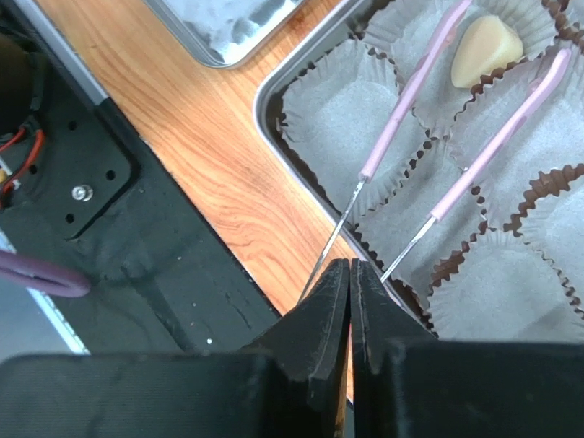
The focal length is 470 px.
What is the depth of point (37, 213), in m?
0.297
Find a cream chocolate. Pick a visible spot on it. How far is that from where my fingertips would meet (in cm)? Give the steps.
Where the fingertips would meet: pixel (347, 273), depth ≈ 14.9 cm
Cream chocolate: pixel (484, 48), depth ≈ 20.9 cm
Ahead = object depth - fingertip depth = 20.9 - 14.9 = 6.0 cm
Right of the fingertips ≈ 6.2 cm
Down from the fingertips ≈ -9.4 cm
Straight-line distance = √(ahead² + right² + down²) = √(6.0² + 6.2² + (-9.4)²) = 12.8 cm
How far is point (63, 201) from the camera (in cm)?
28.8
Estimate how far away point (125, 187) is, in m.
0.280
